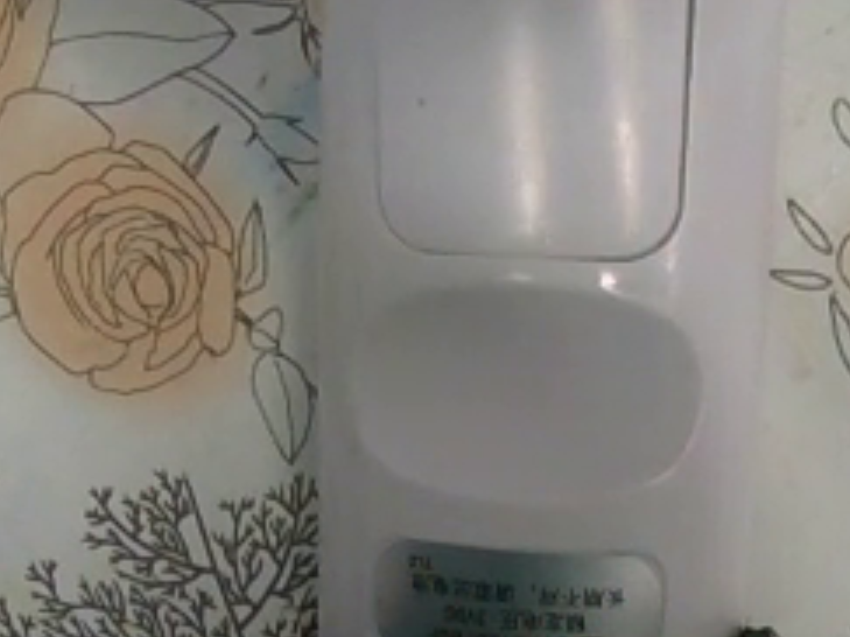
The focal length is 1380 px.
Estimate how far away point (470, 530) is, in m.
0.130
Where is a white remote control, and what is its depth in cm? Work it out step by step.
Pixel: (550, 173)
Endpoints: (322, 274), (763, 282)
Span in the image = √((763 - 322)² + (282 - 274)²) = 441 px
True span ≈ 4.3 cm
Distance from the camera = focal length × true span / span in the image = 1380 × 4.3 / 441 = 13.5 cm
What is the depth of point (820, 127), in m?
0.144
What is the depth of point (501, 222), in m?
0.125
